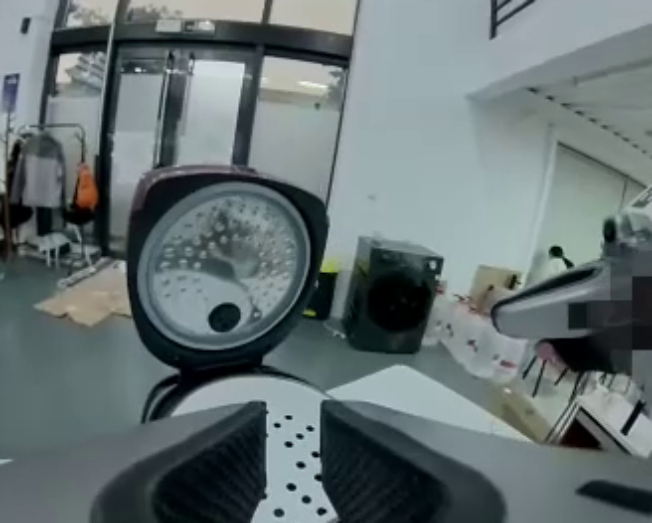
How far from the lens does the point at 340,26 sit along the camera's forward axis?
2590 millimetres

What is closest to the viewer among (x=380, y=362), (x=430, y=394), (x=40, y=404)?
(x=430, y=394)

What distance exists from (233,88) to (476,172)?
8.473 feet

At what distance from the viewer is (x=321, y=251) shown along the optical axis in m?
0.428

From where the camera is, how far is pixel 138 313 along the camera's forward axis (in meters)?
0.302

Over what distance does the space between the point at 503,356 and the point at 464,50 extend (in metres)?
2.890

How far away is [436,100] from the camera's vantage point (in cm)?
263.6

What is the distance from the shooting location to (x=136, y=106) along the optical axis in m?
2.564

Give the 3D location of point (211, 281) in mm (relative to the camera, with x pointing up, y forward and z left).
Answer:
(-26, 360, 144)

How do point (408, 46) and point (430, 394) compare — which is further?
point (408, 46)

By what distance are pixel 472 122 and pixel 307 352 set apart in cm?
266.3

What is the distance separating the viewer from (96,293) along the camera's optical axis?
7.275 ft

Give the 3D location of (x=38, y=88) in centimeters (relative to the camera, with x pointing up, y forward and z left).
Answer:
(199.3, 221.1, 321.8)

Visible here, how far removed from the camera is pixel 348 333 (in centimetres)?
252.0

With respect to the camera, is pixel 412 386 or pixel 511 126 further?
pixel 511 126

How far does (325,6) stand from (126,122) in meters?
2.418

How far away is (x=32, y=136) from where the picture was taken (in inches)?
81.34

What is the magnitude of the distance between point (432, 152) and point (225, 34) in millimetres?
2359

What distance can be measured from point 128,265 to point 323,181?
2.877 metres

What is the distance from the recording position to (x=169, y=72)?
250.8 cm

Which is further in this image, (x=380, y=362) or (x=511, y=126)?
(x=511, y=126)

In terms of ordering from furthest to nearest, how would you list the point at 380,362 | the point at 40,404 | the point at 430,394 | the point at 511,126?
the point at 511,126 > the point at 380,362 > the point at 40,404 > the point at 430,394

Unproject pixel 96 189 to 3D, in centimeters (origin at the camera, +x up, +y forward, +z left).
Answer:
(78.4, 266.8, 248.7)
